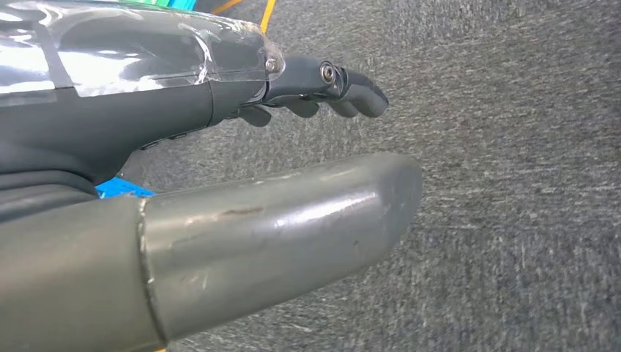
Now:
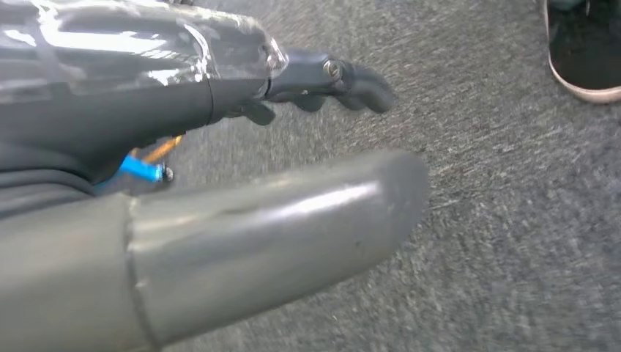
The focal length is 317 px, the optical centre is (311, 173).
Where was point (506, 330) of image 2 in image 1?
out of view
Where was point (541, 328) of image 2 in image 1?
out of view
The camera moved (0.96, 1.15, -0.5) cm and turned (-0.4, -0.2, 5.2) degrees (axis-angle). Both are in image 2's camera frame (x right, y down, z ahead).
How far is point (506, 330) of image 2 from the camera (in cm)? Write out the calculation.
In image 1: out of view, so can't triangulate
Depth ~ 33.1 cm
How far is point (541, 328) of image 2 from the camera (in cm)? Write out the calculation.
In image 1: out of view, so can't triangulate
Depth ~ 31.8 cm
